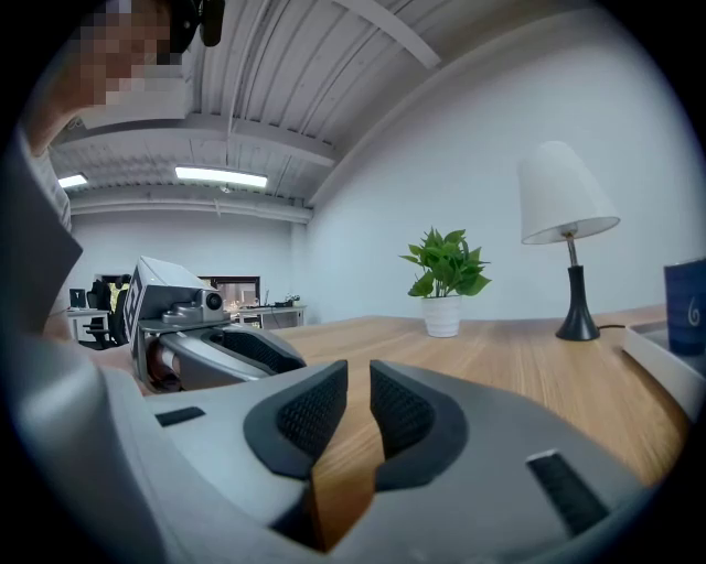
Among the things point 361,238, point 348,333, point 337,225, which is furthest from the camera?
point 337,225

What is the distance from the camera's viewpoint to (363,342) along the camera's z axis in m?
0.411

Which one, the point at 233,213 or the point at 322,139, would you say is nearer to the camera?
the point at 322,139

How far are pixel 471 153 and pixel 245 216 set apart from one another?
11.051 feet

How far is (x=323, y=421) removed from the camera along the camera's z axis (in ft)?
0.251

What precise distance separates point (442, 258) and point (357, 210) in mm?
1578

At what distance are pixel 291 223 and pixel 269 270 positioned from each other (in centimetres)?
104.6

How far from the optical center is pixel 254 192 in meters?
2.597

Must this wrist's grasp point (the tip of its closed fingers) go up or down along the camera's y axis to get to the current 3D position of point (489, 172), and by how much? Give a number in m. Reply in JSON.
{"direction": "up", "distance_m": 0.700}

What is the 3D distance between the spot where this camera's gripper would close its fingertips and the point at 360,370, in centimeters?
16.6

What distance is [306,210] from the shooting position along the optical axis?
2.818m

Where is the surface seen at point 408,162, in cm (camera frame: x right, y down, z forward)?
(44.9, -99.3, 119.1)

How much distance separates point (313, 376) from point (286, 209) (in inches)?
121.26

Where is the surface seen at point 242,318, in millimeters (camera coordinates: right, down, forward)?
(-1557, 533, 2000)

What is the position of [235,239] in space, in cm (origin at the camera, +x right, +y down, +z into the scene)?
(-213.7, -72.8, 255.0)

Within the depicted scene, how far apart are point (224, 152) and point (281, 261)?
6.717 ft

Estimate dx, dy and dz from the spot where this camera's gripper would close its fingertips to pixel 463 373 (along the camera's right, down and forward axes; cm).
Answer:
(15.6, 7.6, 8.0)

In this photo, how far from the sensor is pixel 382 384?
0.291 ft

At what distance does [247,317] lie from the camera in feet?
8.263

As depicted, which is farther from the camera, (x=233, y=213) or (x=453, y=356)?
(x=233, y=213)

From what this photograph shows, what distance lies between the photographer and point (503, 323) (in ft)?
1.274

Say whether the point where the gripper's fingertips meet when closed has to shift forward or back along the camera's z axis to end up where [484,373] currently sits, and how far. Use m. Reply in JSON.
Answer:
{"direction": "forward", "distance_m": 0.065}

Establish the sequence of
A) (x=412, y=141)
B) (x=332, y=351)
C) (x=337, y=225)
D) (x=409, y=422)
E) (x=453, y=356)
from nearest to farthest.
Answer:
1. (x=409, y=422)
2. (x=453, y=356)
3. (x=332, y=351)
4. (x=412, y=141)
5. (x=337, y=225)

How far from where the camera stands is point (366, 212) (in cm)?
162.0

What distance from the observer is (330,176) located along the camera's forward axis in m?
2.134

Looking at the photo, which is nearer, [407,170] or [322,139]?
[407,170]

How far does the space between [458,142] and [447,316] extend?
1.249 m
